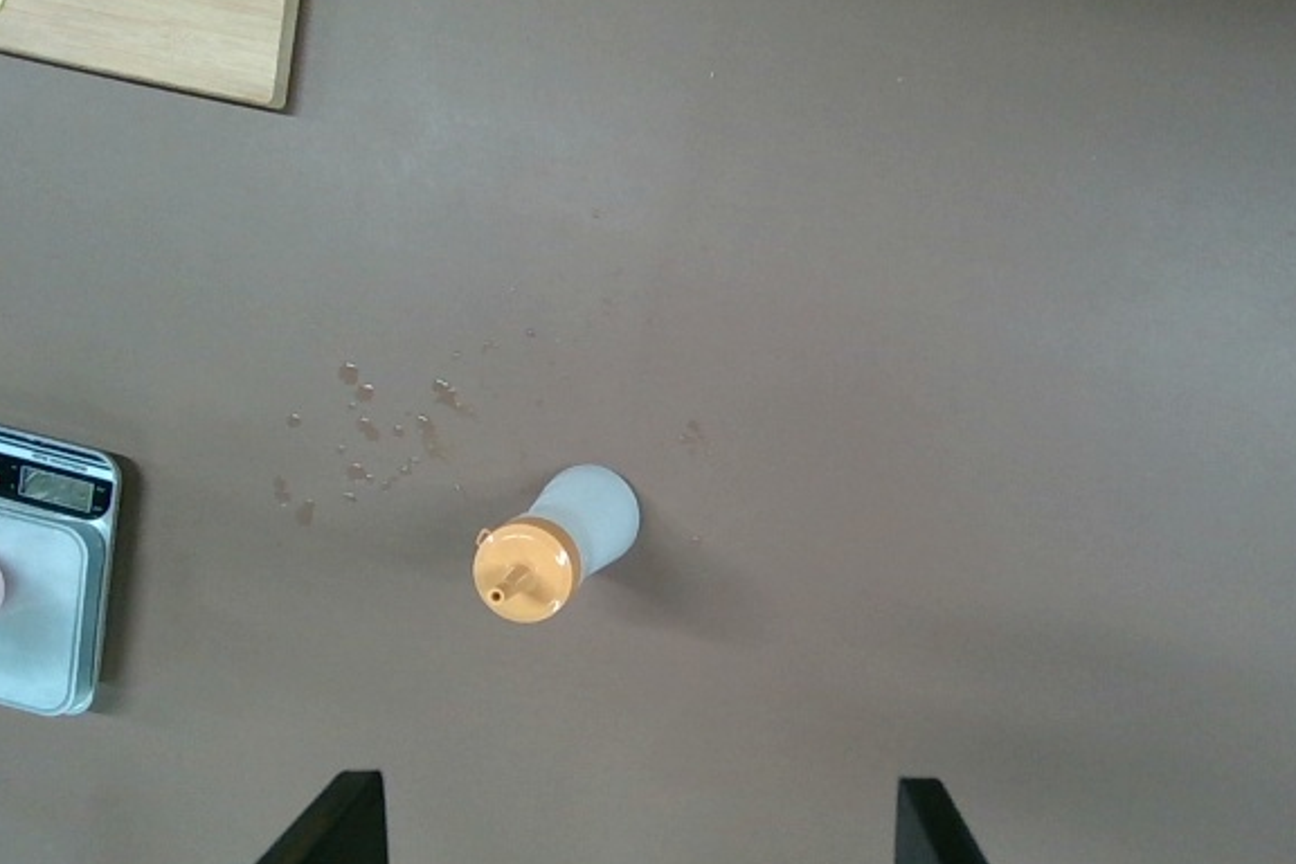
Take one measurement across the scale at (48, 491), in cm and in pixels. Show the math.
True span: about 20.0 cm
Edges: (50, 439), (50, 714)
Span in the image = 714 - 439 = 275 px
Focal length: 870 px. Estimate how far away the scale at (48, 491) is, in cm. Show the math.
Depth = focal length * true span / span in the image = 870 * 20.0 / 275 = 63.3 cm
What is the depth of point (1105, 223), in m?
0.55
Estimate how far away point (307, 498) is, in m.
0.62
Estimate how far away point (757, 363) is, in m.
0.58
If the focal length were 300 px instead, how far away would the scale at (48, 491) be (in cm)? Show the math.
Depth = focal length * true span / span in the image = 300 * 20.0 / 275 = 21.8 cm
